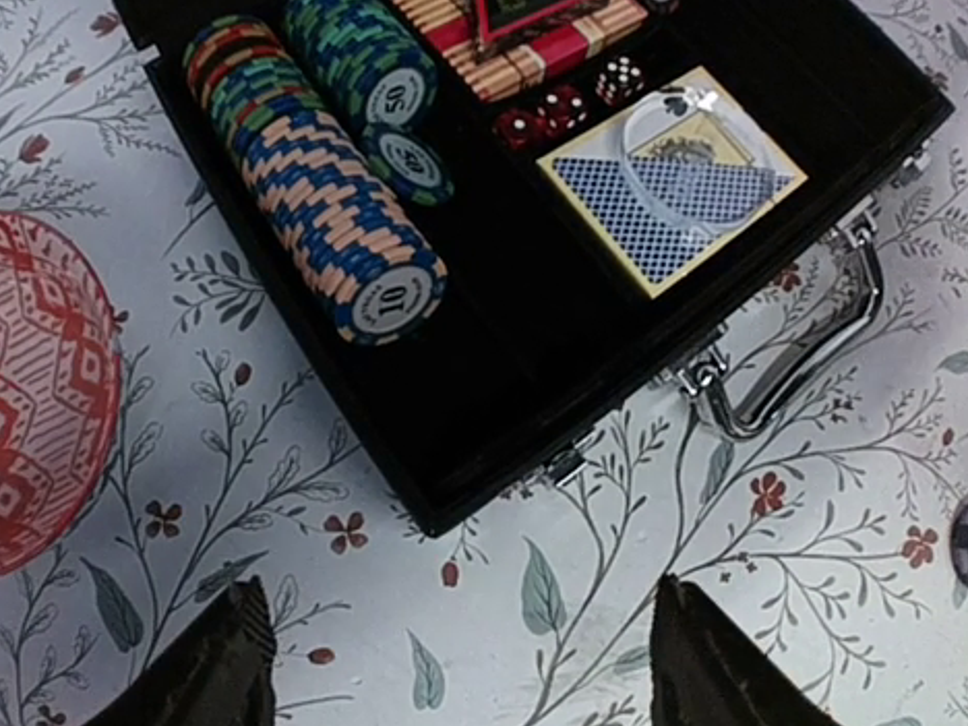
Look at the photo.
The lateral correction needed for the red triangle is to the right.
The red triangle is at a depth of 26.2 centimeters.
